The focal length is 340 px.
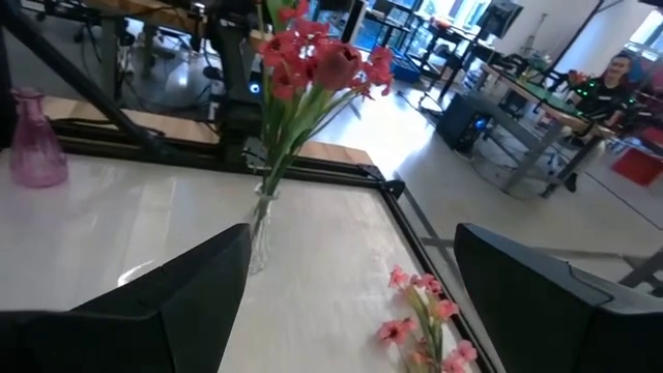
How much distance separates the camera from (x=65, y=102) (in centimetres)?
67.1

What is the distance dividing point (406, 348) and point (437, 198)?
2.267 metres

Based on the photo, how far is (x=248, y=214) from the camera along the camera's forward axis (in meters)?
0.612

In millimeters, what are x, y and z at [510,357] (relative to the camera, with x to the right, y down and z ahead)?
(45, 43, 82)

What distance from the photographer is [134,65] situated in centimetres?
230.3

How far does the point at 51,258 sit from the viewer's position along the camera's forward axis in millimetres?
429

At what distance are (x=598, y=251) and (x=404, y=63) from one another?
3.308 metres

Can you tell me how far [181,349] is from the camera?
0.209 feet

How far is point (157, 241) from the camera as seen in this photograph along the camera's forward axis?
503 millimetres

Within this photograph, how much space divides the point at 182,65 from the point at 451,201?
2.323 m

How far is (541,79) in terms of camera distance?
3429 millimetres

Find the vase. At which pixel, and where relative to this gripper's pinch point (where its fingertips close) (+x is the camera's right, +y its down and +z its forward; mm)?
(259, 228), offset (-111, 46, 371)

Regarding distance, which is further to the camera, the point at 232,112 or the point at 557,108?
the point at 557,108

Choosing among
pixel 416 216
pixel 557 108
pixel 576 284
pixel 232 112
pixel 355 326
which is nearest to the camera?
pixel 576 284

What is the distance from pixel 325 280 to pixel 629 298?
1.700 feet

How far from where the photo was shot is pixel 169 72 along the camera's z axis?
7.893 ft

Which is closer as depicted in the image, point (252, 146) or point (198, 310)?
point (198, 310)

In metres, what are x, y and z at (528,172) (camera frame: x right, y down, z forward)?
(1.904, -0.100, 3.204)
